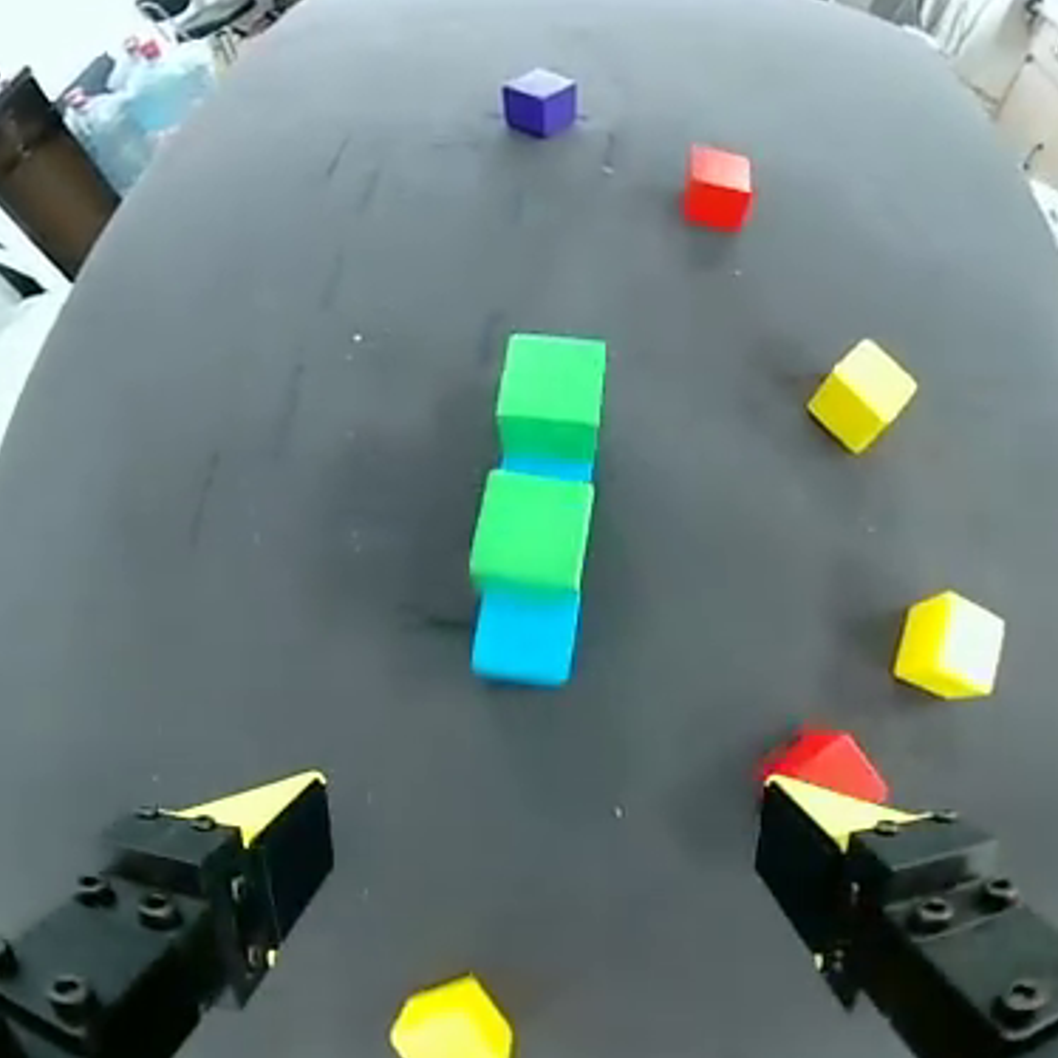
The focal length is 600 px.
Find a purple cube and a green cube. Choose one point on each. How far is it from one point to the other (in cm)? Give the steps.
Purple cube: at (536, 100), depth ≈ 25.4 cm
Green cube: at (530, 538), depth ≈ 16.0 cm
Offset in the image plane ≈ 25.0 cm
Depth offset = 25.4 − 16.0 = 9.4 cm
Total distance = √(offset in the image plane² + depth offset²) = √(25.0² + 9.4²) = 26.7 cm
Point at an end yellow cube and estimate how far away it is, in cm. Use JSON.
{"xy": [454, 1042], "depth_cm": 15.2}
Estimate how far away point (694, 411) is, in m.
0.233
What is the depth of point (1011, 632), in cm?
20.5
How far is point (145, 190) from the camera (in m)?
0.293
